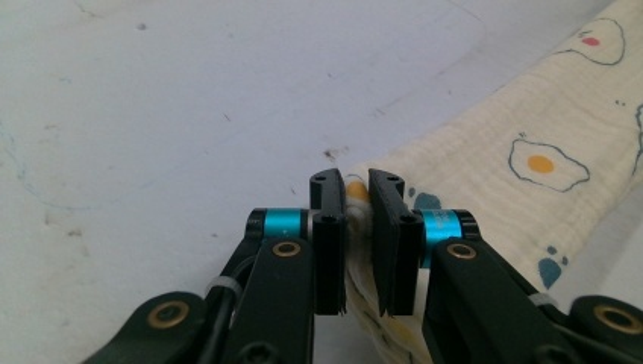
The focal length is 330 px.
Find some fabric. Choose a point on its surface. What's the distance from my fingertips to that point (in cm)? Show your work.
Where the fingertips would meet: pixel (349, 203), depth ≈ 11.4 cm
Fabric: pixel (533, 163), depth ≈ 13.9 cm
Forward = object depth - fingertip depth = 13.9 - 11.4 = 2.5 cm
Right of the fingertips ≈ 8.0 cm
Down from the fingertips ≈ -1.6 cm
Distance = sqrt(forward^2 + right^2 + down^2) = sqrt(2.5^2 + 8.0^2 + (-1.6)^2) = 8.5 cm
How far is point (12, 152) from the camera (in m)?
0.154
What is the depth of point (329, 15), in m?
0.228
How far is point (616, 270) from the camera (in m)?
0.137
